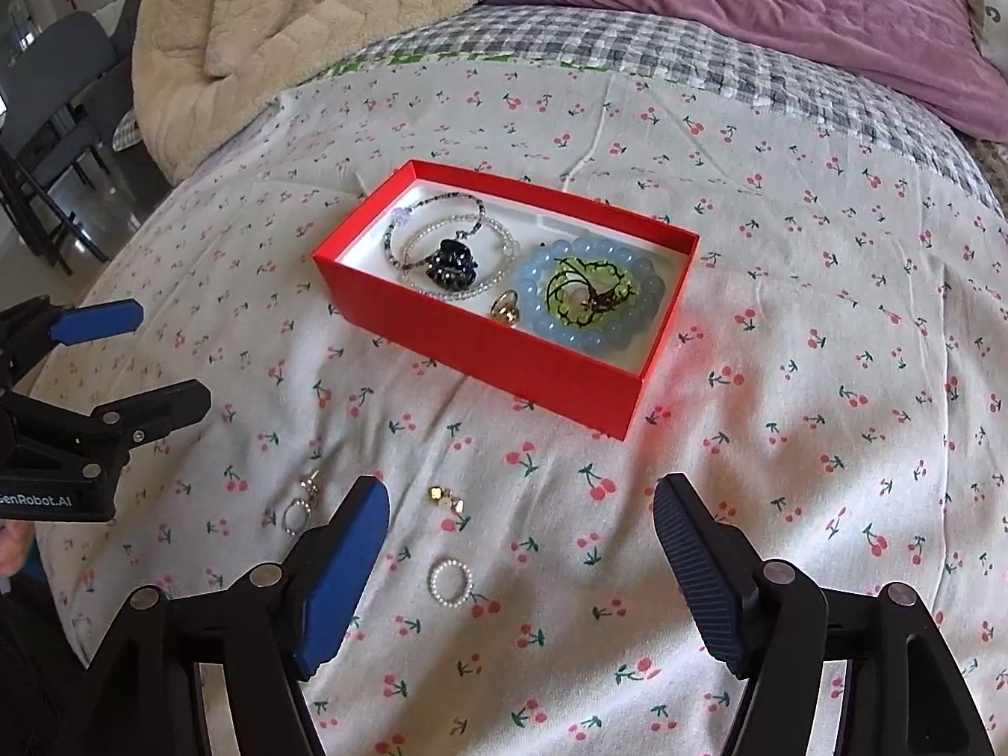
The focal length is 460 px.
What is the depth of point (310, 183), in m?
0.343
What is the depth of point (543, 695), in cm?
13.5
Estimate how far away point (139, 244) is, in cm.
37.8
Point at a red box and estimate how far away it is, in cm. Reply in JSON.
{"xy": [593, 391], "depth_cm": 19.0}
